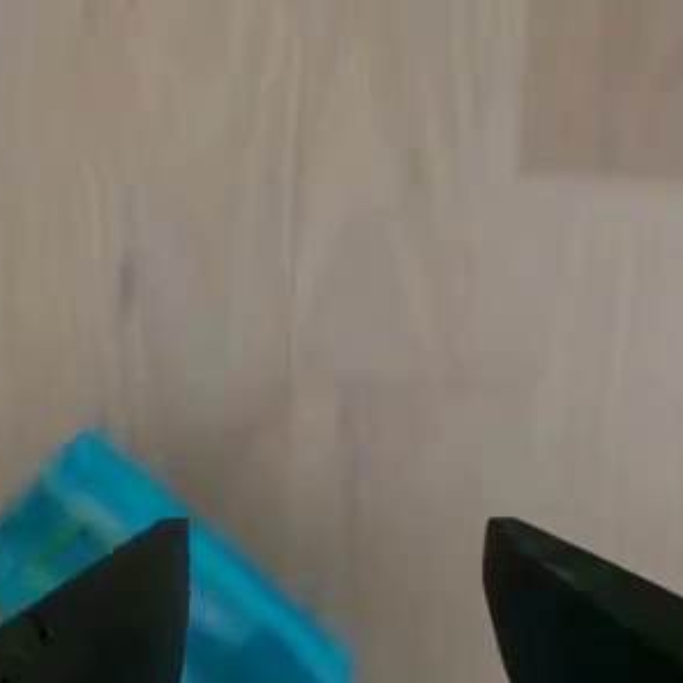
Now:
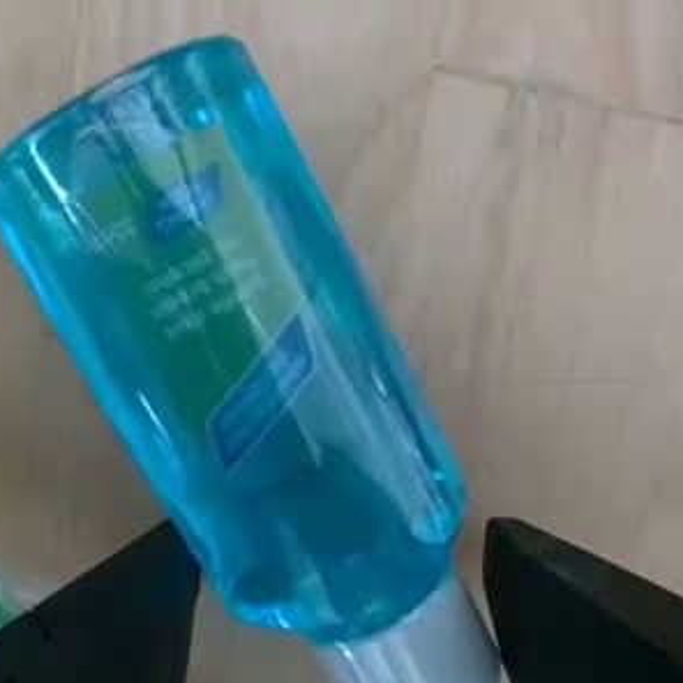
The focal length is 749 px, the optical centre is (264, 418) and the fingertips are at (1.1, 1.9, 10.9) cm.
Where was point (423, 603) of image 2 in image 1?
out of view
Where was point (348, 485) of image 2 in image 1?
[271, 674]
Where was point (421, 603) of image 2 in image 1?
out of view
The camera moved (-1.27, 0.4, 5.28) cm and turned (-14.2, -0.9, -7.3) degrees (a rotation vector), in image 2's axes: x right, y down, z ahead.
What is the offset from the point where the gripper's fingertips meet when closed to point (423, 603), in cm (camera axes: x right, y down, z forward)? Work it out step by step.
Same point in image 1: out of view, so can't triangulate
Depth ≈ 9.1 cm
Right of the camera = (x − centre x) × depth / focal length = (423 − 264) × 9.1 / 749 = 1.9 cm
Down from the camera = (y − centre y) × depth / focal length = (603 − 418) × 9.1 / 749 = 2.2 cm
From the fingertips = (right, down, depth) − fingertips = (1.9, 2.2, 9.1) − (1.1, 1.9, 10.9) = (0.8, 0.3, -1.8) cm
Between the fingers? yes
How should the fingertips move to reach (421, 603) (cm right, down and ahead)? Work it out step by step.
Same point in image 1: out of view, so can't triangulate
Depth ≈ 9.0 cm
Right of the camera = (x − centre x) × depth / focal length = (421 − 264) × 9.0 / 749 = 1.9 cm
Down from the camera = (y − centre y) × depth / focal length = (603 − 418) × 9.0 / 749 = 2.2 cm
From the fingertips = (right, down, depth) − fingertips = (1.9, 2.2, 9.0) − (1.1, 1.9, 10.9) = (0.8, 0.3, -1.9) cm
Between the fingers? yes
